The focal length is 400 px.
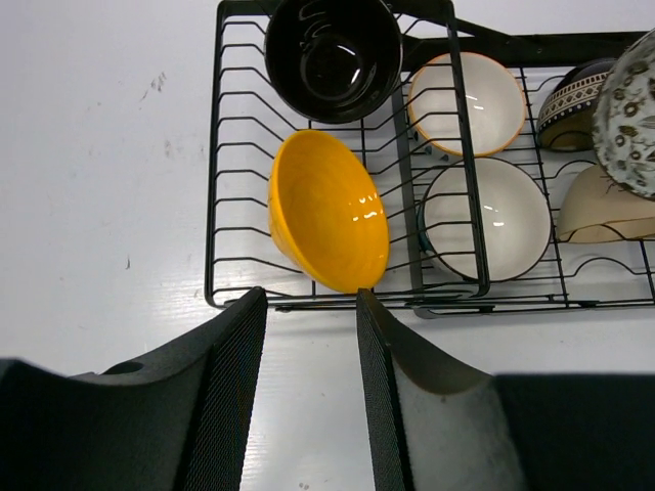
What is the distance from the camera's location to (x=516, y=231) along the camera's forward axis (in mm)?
344

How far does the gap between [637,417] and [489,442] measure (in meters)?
0.012

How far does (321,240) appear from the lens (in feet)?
0.999

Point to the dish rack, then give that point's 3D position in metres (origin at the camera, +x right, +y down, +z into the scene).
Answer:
(215, 153), at (-0.087, -0.074, 0.313)

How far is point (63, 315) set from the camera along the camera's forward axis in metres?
0.405

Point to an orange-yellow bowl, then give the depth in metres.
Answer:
[328, 210], 0.319 metres

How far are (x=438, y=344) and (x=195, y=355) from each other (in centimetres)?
35.7

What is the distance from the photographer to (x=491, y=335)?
406mm

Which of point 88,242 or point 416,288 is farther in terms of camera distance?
point 88,242

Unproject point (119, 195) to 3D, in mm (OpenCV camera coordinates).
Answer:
(-226, -57, 435)

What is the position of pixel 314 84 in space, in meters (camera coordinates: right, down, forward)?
(-0.010, -0.149, 0.363)

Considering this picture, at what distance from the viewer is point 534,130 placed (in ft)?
1.422

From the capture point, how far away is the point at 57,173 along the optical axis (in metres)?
0.439

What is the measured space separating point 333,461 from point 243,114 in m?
0.380

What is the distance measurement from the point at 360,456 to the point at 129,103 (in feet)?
1.498

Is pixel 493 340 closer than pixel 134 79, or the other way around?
pixel 493 340

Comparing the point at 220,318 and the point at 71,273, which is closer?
the point at 220,318

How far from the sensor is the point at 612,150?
0.926ft

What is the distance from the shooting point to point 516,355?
0.402 meters

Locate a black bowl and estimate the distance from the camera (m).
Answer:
(333,56), 0.360 m
